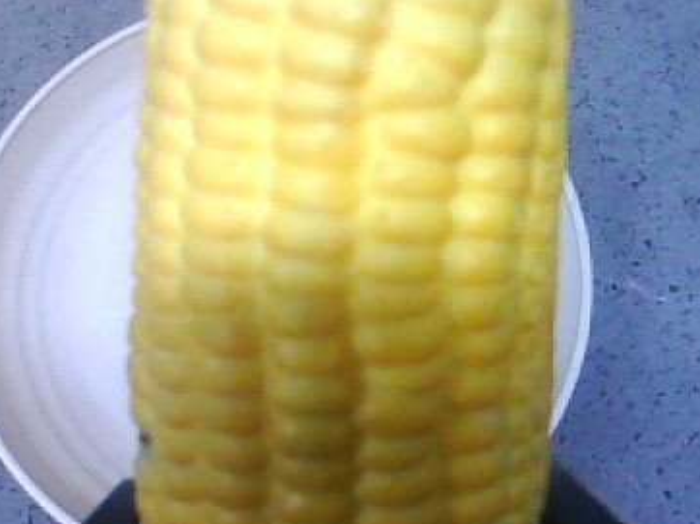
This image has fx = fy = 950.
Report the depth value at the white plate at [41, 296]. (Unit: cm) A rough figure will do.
30 centimetres
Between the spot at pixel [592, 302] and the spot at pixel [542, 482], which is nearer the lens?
The spot at pixel [542, 482]
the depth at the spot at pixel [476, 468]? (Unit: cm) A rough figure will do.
9 centimetres
